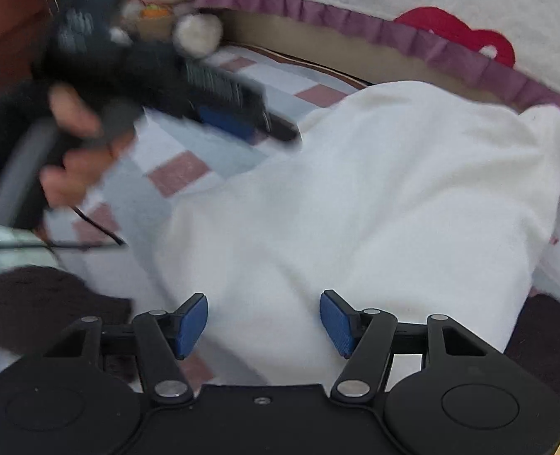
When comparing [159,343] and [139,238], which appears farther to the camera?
[139,238]

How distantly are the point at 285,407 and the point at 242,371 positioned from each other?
0.19 meters

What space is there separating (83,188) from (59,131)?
1.62 inches

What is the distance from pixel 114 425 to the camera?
0.134 feet

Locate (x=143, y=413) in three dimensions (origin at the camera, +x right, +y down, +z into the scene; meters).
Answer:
(-0.026, 0.036, 0.047)

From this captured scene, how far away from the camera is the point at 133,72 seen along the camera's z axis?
4.85 inches

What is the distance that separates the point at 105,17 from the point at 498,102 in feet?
1.45

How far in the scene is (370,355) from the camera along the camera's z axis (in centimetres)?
7.0

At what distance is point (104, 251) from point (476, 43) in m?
0.53

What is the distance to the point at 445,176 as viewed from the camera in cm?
20.9

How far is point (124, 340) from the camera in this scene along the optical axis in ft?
0.26

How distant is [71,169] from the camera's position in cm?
15.0

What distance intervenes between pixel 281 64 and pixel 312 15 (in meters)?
0.13

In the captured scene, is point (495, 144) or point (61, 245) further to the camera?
point (61, 245)

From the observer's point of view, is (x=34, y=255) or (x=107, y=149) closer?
(x=107, y=149)

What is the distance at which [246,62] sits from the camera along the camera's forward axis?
591mm

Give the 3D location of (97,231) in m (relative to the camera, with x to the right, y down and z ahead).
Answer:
(-0.223, 0.005, 0.330)

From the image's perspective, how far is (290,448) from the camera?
1.66 inches

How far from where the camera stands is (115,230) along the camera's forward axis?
329mm

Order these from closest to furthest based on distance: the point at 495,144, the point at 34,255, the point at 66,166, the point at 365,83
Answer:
the point at 66,166
the point at 495,144
the point at 34,255
the point at 365,83

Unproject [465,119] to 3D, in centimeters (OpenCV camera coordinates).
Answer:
(18.2, -10.4, 24.6)

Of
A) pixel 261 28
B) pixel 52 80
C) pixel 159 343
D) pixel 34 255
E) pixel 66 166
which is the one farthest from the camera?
pixel 261 28

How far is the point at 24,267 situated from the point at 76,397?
1.059 feet
